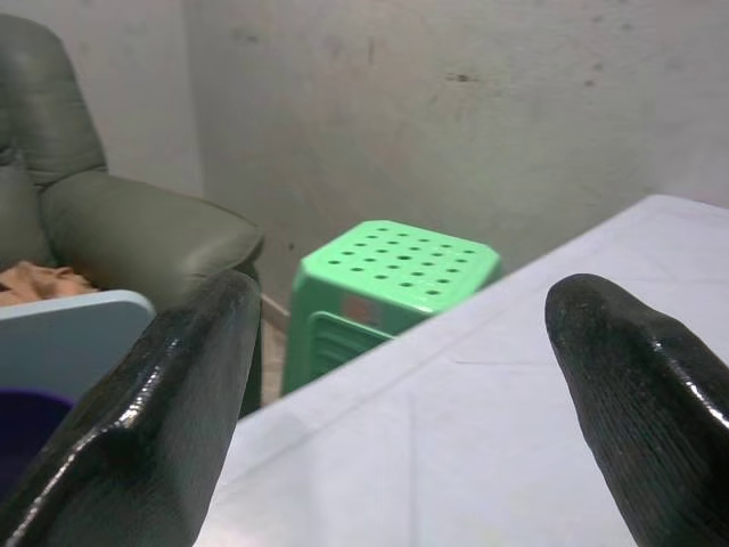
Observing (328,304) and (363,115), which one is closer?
(328,304)

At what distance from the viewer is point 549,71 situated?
0.760 metres

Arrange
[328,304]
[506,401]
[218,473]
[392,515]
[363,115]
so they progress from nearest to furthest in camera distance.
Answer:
[218,473], [392,515], [506,401], [328,304], [363,115]

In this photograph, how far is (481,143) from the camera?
2.729 feet

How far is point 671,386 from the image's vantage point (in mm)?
64

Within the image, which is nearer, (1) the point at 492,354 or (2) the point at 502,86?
(1) the point at 492,354

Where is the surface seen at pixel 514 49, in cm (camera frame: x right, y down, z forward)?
(25.3, -36.9, 77.7)

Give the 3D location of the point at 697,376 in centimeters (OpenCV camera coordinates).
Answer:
(4.6, 1.5, 6.3)

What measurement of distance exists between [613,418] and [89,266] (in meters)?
0.984

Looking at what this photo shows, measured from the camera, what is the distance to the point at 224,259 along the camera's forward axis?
81.0 centimetres

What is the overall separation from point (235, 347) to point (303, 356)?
2.227 ft

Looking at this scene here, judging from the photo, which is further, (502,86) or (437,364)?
(502,86)

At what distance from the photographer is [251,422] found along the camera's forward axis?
20.2 centimetres

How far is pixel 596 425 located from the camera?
0.082m

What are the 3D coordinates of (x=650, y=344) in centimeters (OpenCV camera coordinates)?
(4.3, 1.2, 6.9)

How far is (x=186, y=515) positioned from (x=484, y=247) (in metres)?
0.767

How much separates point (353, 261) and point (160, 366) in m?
0.655

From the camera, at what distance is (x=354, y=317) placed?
661mm

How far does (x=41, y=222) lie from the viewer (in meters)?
0.975

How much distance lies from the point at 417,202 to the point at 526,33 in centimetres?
35.2

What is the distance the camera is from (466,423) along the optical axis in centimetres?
21.3

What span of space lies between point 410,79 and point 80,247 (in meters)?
0.720

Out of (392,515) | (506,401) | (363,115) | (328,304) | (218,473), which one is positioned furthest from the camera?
(363,115)
